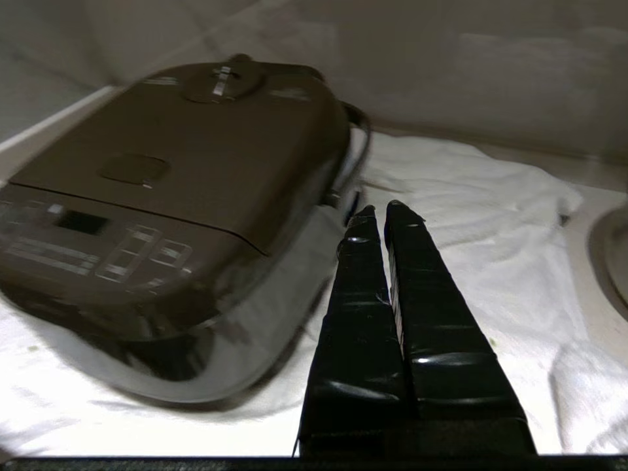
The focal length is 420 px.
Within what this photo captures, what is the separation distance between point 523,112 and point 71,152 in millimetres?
574

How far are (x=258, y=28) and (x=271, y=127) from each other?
0.428 metres

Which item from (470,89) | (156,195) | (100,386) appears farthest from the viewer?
(470,89)

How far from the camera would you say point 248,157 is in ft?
1.117

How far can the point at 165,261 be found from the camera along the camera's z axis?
279 millimetres

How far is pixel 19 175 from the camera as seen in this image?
37.9 cm

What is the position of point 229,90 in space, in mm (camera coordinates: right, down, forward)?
(-81, -139, 414)

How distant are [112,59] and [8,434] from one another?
0.740 metres

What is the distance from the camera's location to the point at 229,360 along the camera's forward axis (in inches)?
12.76

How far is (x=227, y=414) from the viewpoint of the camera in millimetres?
387

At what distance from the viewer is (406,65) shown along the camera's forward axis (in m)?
0.630

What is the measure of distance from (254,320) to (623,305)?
402mm

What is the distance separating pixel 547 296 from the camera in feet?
1.447

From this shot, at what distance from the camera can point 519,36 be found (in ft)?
1.757

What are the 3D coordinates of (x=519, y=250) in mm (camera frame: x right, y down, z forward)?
(251, 20, 487)

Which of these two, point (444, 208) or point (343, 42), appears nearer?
point (444, 208)

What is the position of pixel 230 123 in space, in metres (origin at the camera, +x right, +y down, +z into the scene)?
(-0.073, -0.098, 0.379)

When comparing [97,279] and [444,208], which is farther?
[444,208]

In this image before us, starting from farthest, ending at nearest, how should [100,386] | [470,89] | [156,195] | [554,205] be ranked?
[470,89], [554,205], [100,386], [156,195]

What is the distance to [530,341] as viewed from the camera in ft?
1.323

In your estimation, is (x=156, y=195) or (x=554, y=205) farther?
(x=554, y=205)

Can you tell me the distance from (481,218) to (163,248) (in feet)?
1.303

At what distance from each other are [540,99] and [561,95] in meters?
0.028
